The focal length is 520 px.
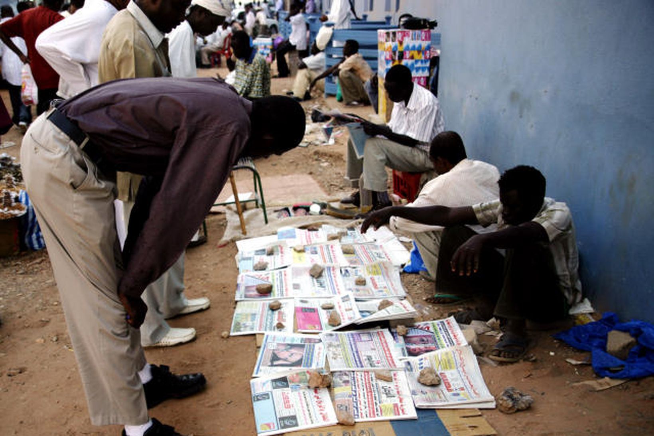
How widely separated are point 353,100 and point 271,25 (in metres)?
9.72

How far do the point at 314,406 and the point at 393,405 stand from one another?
343 millimetres

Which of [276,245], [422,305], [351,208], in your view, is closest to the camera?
[422,305]

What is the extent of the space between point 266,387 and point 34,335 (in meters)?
1.57

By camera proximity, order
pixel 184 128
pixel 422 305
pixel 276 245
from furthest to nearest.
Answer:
1. pixel 276 245
2. pixel 422 305
3. pixel 184 128

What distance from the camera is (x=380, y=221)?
286cm

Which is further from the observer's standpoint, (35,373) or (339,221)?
(339,221)

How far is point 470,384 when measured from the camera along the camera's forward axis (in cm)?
233

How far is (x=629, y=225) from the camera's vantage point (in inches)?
100

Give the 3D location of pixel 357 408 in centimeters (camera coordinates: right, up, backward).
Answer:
(13, -81, -220)

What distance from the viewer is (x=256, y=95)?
21.0ft

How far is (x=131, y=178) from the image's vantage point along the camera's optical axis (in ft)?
7.79

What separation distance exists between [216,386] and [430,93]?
2.89 m

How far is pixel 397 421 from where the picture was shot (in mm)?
2150

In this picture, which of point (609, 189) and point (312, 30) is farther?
point (312, 30)

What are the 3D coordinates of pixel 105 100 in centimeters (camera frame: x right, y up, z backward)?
(-68, 36, -159)

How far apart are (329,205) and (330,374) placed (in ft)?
7.92

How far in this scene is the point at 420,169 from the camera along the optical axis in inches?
168

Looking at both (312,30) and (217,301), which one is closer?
(217,301)

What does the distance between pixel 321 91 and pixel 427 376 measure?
9379mm

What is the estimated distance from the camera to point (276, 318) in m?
2.96

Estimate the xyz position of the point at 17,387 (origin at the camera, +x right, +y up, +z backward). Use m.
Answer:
(-1.52, -0.83, -2.54)

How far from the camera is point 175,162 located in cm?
152
